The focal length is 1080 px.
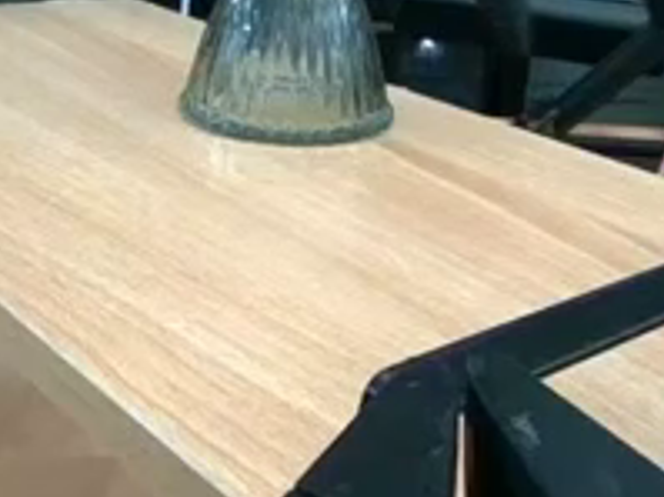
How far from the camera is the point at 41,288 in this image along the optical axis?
0.714 feet

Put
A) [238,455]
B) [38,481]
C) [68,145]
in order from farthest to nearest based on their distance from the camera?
[38,481], [68,145], [238,455]

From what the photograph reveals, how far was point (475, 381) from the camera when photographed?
98mm

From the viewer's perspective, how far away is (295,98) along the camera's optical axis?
32.3cm

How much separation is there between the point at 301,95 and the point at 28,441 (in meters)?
0.20

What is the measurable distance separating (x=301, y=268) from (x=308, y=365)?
4.2 centimetres

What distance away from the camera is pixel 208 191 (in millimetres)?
276

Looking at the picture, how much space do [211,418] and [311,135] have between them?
159 millimetres

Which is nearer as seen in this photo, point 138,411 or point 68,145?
point 138,411

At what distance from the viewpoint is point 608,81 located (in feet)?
2.44

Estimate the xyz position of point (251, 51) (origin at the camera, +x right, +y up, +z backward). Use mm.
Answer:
(-24, 59, -325)

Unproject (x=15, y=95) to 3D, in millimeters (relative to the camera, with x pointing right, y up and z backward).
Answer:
(-102, 49, -346)

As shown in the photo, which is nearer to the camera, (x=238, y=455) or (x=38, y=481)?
(x=238, y=455)

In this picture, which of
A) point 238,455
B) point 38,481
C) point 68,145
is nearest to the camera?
point 238,455

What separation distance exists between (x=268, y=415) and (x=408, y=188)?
0.401 feet

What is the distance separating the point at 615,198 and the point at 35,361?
0.539 feet

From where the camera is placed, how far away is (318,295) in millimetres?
225

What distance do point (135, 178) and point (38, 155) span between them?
0.03 metres

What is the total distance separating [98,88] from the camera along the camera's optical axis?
1.195 feet

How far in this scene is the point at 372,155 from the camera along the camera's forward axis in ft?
1.04

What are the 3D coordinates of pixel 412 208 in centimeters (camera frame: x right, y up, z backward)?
(2.0, 1.0, -27.6)

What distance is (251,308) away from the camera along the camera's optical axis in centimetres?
21.6
